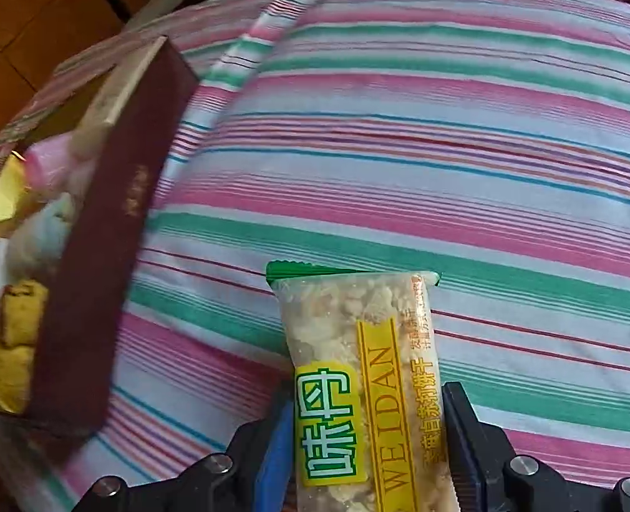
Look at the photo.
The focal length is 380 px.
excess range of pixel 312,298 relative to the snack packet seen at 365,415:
21 mm
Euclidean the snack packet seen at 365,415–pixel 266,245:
102 mm
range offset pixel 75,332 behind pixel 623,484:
108 mm
